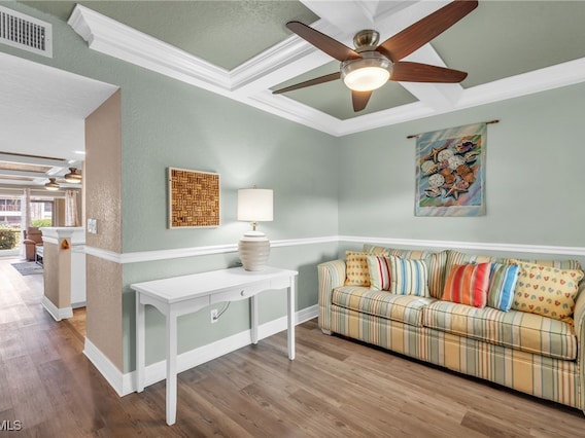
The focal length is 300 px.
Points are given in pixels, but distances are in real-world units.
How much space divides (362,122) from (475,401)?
9.85ft

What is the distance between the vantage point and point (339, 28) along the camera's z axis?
1.80m

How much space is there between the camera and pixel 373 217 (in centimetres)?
380

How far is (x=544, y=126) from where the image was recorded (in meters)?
2.76

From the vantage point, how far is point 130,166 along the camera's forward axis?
211cm

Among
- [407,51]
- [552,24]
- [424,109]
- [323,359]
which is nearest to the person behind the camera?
[407,51]

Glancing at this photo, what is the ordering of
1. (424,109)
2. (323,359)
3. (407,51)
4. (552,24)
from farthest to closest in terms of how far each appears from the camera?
1. (424,109)
2. (323,359)
3. (552,24)
4. (407,51)

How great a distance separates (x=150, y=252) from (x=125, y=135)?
34.1 inches

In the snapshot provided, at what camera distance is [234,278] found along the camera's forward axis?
2338 millimetres

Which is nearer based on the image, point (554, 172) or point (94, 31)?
point (94, 31)

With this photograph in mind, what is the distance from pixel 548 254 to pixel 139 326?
11.2 feet

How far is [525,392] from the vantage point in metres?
2.10

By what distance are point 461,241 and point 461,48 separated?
1812 millimetres

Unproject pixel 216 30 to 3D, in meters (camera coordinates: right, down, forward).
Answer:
(-0.50, -1.24, 1.95)

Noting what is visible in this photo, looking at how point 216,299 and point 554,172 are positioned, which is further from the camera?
point 554,172

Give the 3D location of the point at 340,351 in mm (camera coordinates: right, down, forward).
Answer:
(433, 1212, 2774)

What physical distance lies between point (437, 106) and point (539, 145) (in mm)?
946

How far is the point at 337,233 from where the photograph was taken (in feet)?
13.5

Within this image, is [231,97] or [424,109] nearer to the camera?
[231,97]

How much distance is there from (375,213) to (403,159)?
71cm

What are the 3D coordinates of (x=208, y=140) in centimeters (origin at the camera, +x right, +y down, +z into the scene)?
(-74, -69, 259)

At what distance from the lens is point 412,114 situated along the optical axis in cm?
341

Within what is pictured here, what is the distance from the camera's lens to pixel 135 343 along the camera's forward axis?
213 cm
